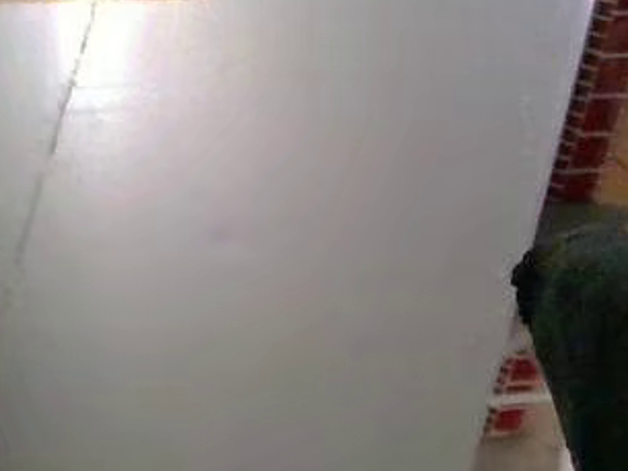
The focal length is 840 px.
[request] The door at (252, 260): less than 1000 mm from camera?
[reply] yes
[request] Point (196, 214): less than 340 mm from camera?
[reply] no
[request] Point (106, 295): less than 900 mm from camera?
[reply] yes
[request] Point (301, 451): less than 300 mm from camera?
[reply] no
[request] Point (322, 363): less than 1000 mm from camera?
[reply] yes
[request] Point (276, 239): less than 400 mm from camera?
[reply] no
